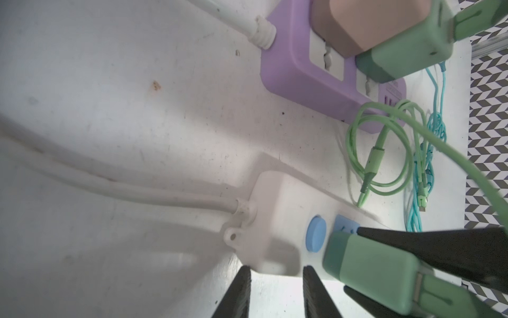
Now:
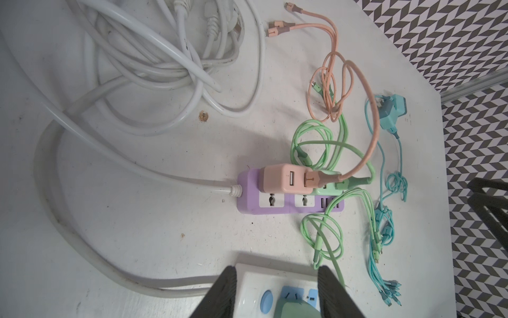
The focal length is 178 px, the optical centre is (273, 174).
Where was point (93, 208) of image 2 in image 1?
out of view
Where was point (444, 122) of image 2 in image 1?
[470, 81]
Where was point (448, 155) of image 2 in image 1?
[469, 119]
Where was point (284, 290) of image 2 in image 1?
[337, 220]
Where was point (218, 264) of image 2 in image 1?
[227, 166]
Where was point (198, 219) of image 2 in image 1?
[191, 68]
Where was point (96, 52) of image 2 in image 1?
out of view
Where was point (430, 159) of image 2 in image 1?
[459, 114]
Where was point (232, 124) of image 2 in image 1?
out of view
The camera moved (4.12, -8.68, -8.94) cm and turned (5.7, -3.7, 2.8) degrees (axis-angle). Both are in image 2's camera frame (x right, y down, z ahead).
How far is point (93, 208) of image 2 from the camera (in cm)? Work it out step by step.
In image 1: out of view, so can't triangulate
Depth by eye ~ 15.0 cm
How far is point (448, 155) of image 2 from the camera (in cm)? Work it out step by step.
In image 1: (469, 119)
Lens distortion: small
With the camera's turn undone = (469, 119) rotated by (-5.7, 3.7, -2.8) degrees = (487, 124)
Shift in x = 487 - 448 = 39 px
Pixels from centre = 487 - 273 = 214 px
Depth = (focal length * move right - pixels from centre * move ahead) / shift = (178 * 4.12 - 214 * (-8.94)) / 39 = (733.36 - (-1913.16)) / 39 = 2646.52 / 39 = 67.9 cm
